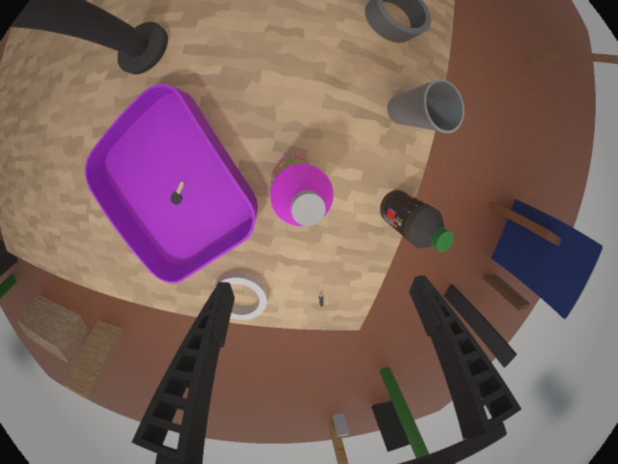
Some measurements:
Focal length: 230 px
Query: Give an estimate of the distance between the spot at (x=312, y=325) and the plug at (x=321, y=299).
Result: 8.6 centimeters.
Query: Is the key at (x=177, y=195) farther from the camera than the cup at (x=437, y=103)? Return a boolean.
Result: True
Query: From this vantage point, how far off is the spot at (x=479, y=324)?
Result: 113.2 centimeters.
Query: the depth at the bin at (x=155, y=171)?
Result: 28.9 centimeters.
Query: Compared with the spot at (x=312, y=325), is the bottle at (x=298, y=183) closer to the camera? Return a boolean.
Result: True
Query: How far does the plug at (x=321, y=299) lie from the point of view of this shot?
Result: 42.8 centimeters.
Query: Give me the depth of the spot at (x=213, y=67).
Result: 24.5 centimeters.
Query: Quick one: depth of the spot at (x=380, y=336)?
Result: 160.4 centimeters.
